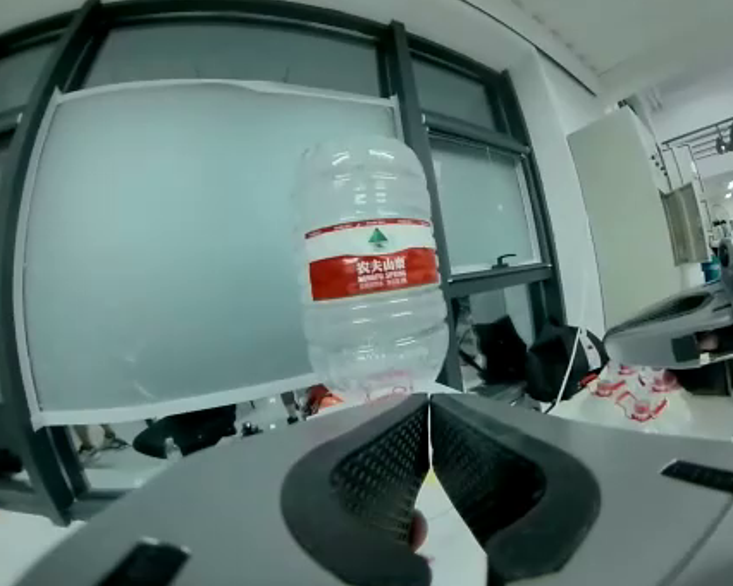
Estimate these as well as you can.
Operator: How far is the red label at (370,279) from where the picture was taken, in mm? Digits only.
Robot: 343
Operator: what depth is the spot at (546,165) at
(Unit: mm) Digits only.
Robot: 1245
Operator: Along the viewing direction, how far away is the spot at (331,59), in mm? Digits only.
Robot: 1034
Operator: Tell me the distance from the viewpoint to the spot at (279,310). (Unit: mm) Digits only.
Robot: 905
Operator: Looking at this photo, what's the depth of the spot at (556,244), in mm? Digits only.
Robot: 1284
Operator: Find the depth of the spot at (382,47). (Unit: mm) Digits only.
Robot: 1105
